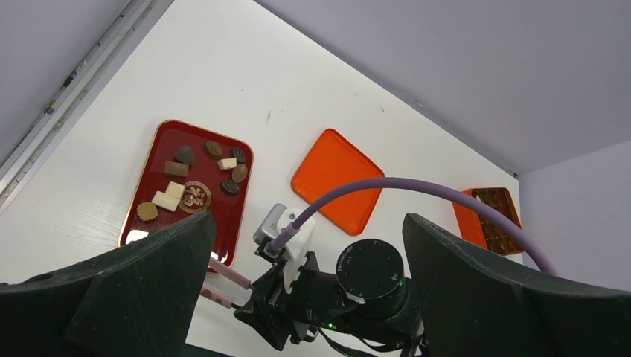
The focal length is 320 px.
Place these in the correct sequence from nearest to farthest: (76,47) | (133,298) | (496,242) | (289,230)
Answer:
(133,298) < (289,230) < (76,47) < (496,242)

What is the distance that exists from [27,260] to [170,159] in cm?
22.6

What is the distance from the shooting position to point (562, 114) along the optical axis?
0.835 metres

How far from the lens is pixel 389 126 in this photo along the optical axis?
832 mm

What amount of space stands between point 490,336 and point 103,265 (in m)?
0.098

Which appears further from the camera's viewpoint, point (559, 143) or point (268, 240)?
point (559, 143)

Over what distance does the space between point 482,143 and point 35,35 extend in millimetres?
1057

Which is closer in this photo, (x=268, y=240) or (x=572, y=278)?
(x=268, y=240)

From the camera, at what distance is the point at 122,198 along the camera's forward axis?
0.487 metres

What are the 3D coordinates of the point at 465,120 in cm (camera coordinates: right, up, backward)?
(42.4, 18.1, -93.5)

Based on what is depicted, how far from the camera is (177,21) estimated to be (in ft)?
2.065

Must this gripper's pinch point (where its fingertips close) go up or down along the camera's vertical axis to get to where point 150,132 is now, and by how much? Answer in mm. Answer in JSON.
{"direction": "up", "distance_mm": 100}

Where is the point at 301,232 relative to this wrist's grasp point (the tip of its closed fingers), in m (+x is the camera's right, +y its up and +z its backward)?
(-0.013, -0.032, -0.162)

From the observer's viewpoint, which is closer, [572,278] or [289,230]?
[289,230]

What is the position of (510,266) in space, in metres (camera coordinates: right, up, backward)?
(0.051, -0.023, -0.085)

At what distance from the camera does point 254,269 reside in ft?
1.804

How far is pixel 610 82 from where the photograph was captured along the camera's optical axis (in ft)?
2.381

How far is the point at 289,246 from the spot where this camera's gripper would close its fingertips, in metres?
0.154

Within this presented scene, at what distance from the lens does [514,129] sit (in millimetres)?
920

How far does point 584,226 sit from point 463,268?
3.408 ft

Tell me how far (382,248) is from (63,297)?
0.240 metres

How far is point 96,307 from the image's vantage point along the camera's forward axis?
0.071m

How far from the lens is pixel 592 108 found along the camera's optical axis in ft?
2.614

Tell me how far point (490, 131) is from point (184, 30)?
84.9cm

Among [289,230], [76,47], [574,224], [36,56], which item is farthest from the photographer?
[574,224]

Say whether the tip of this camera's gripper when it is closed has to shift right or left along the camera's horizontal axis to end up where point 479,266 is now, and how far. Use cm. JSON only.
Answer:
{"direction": "right", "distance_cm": 4.6}

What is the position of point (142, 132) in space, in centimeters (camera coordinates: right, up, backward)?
(-29.4, 8.3, -53.2)
